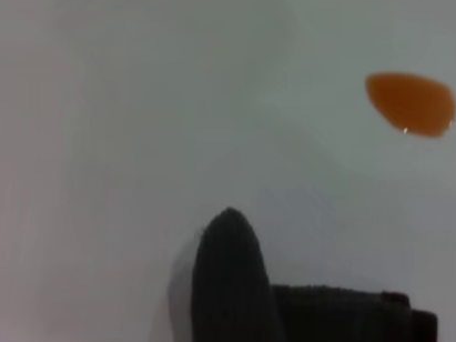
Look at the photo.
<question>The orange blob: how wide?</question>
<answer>1.5 in</answer>
